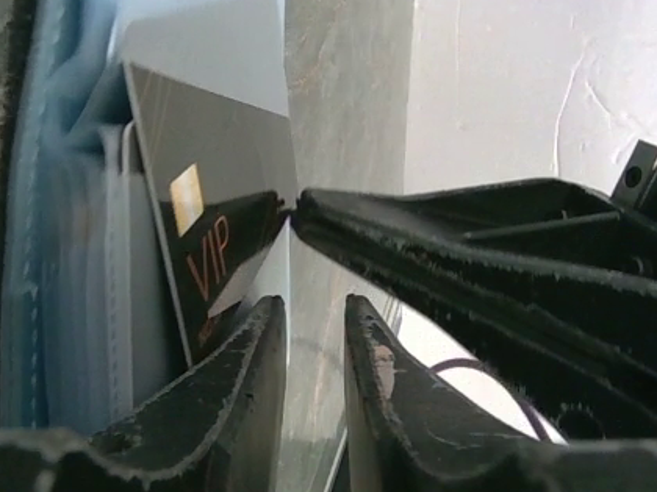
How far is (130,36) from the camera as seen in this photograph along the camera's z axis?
92mm

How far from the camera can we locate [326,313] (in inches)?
11.93

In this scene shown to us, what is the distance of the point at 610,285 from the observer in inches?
5.34

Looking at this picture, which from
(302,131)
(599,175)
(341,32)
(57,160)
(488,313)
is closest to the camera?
(57,160)

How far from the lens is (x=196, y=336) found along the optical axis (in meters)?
0.113

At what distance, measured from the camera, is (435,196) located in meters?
0.180

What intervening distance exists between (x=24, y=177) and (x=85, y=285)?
1.6cm

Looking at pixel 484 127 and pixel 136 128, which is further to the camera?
pixel 484 127

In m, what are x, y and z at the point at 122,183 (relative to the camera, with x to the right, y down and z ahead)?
(-0.027, -0.008, 0.088)

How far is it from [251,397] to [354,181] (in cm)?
25.5

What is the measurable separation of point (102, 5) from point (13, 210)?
0.029m

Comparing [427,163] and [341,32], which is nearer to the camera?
[341,32]

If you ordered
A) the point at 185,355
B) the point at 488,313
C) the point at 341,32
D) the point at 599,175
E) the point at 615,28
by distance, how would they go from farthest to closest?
the point at 599,175 → the point at 615,28 → the point at 341,32 → the point at 488,313 → the point at 185,355

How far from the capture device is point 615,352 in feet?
0.452

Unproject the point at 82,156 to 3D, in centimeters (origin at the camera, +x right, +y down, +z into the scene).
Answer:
(-3.2, -1.2, 8.6)

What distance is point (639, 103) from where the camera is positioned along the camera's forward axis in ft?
1.903

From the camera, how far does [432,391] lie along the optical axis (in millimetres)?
93

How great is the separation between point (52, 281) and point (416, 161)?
1.866ft

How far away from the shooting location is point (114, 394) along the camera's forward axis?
9.0cm

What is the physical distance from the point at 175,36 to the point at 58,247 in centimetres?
4.1

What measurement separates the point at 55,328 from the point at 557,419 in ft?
0.346

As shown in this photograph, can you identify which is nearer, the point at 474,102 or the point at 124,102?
the point at 124,102

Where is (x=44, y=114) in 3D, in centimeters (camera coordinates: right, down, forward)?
(-3.6, -1.7, 8.5)
